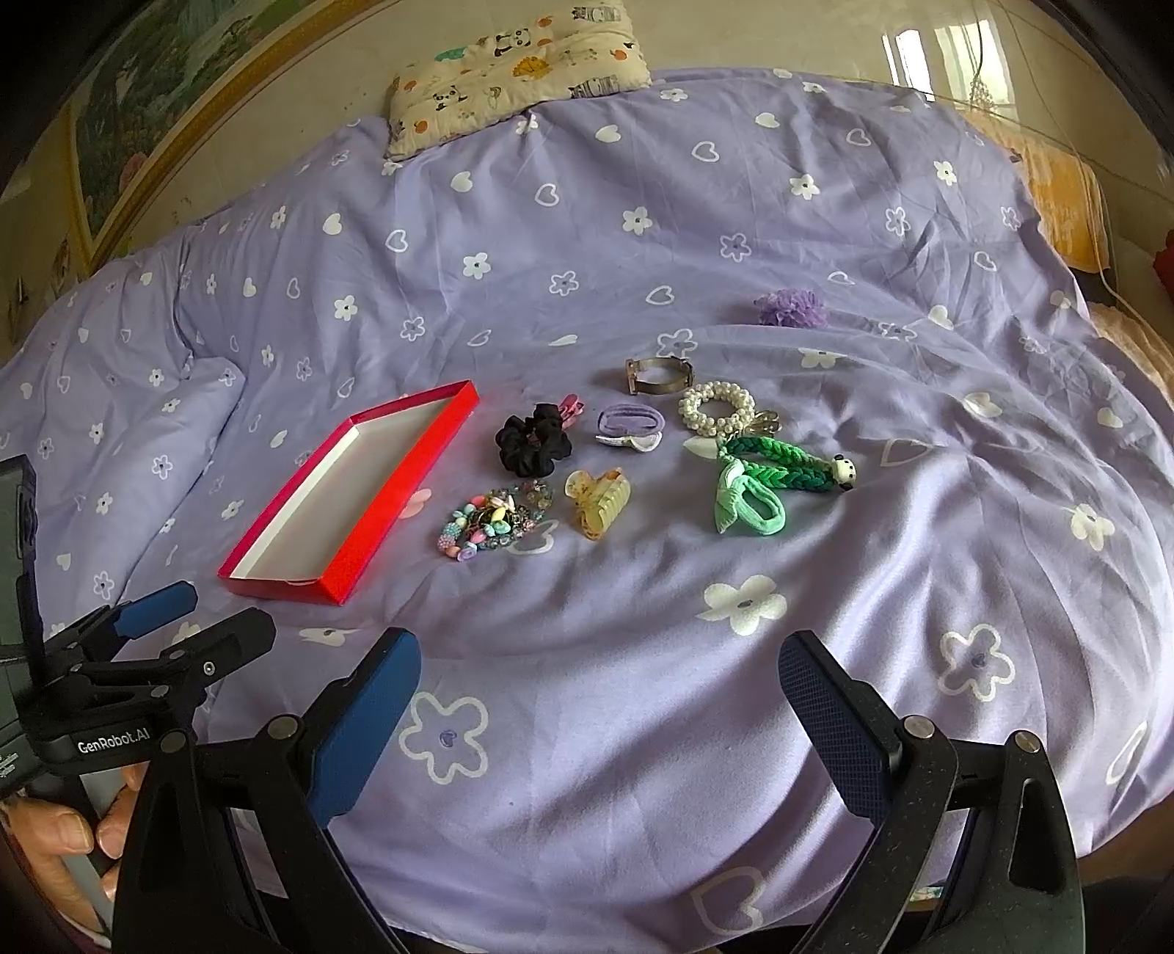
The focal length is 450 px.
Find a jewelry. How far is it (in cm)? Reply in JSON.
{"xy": [727, 392], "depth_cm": 33.3}
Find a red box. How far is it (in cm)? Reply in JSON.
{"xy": [315, 538], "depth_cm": 37.4}
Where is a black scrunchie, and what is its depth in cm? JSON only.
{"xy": [540, 435], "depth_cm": 34.9}
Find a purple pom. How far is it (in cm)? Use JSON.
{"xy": [789, 306], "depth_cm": 39.1}
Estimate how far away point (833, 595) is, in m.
0.18
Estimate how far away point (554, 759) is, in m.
0.16
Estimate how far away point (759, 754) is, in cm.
13.9
